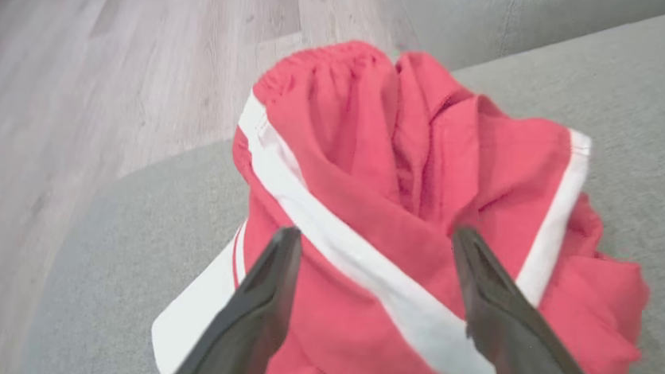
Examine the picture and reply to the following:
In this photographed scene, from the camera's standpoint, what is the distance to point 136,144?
97.9 centimetres

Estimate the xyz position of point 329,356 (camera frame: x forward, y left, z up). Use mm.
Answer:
(134, 1, -59)

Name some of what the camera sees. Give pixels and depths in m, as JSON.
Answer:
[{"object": "wooden floor", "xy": [25, 63], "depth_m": 1.386}, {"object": "garment", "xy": [375, 142], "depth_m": 0.160}]

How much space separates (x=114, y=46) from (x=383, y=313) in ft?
4.714

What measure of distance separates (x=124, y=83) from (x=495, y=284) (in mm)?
1268

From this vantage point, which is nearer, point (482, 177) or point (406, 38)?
point (482, 177)

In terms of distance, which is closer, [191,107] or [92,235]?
[92,235]

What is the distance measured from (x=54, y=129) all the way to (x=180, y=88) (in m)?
0.360

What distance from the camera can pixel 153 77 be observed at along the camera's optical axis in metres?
1.131

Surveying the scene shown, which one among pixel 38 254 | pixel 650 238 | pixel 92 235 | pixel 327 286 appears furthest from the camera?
pixel 38 254

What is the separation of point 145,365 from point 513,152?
0.794ft

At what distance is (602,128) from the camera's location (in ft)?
0.775

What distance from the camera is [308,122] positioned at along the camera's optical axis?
6.11 inches

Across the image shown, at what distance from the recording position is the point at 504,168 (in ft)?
0.532

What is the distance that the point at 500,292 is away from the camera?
8.0cm

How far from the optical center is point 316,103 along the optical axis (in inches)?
6.46

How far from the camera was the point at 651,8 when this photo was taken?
0.408 m

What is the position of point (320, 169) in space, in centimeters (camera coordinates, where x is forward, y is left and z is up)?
(14.5, 0.4, 0.6)
